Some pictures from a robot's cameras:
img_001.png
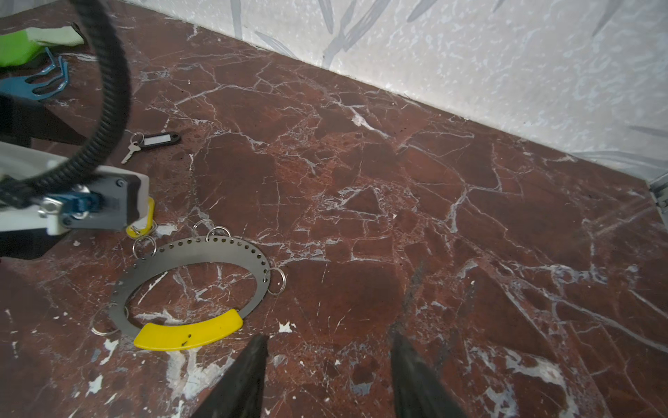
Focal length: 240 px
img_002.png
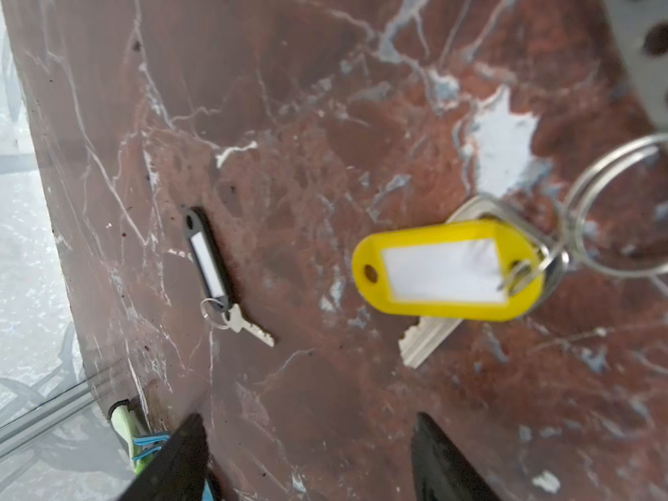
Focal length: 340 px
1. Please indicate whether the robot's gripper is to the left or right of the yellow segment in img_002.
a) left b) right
a
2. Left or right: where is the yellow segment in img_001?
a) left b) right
a
